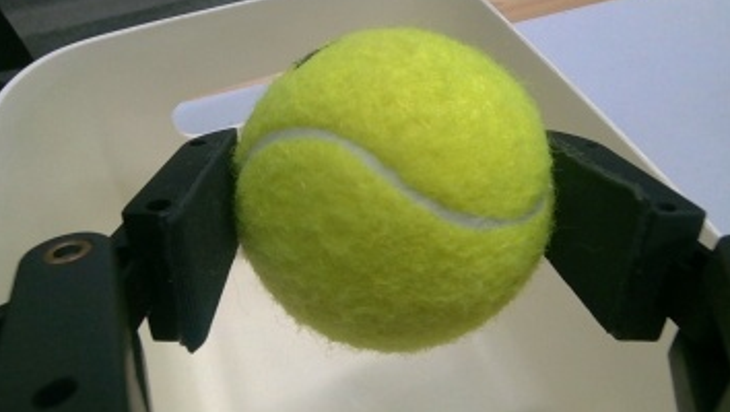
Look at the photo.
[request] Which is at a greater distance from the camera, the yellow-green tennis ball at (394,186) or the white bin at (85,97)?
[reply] The white bin.
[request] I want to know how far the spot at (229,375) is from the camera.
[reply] Roughly 237 millimeters.
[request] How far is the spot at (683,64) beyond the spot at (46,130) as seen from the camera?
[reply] Roughly 216 millimeters.
